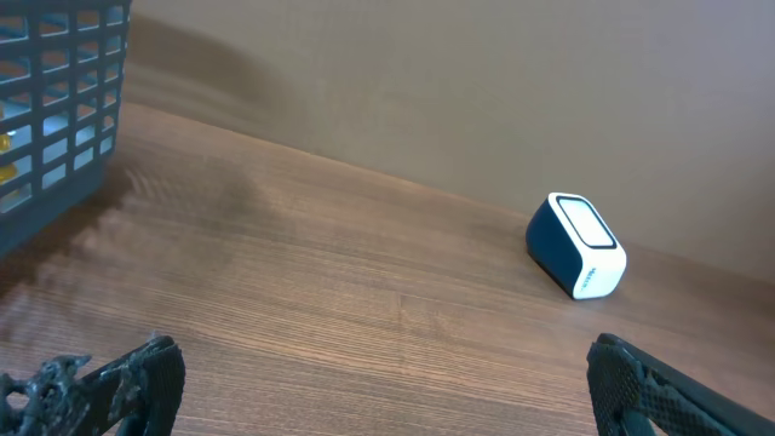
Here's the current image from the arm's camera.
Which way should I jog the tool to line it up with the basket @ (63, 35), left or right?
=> left
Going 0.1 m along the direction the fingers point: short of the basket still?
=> yep
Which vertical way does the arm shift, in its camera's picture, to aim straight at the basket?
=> I'd say up.
